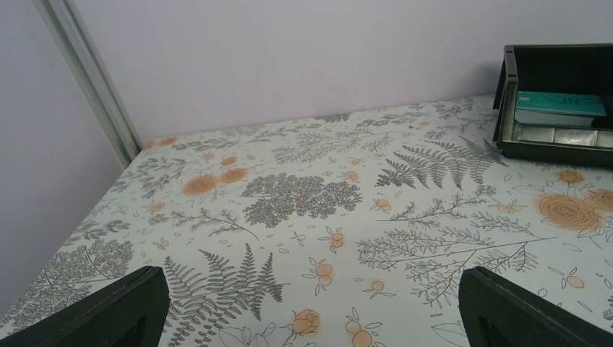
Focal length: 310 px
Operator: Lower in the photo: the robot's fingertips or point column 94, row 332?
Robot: point column 94, row 332
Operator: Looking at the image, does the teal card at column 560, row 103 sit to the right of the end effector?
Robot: yes
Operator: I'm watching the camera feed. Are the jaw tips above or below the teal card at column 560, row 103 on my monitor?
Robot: below
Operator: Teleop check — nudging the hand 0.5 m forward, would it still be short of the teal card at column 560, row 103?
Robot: no
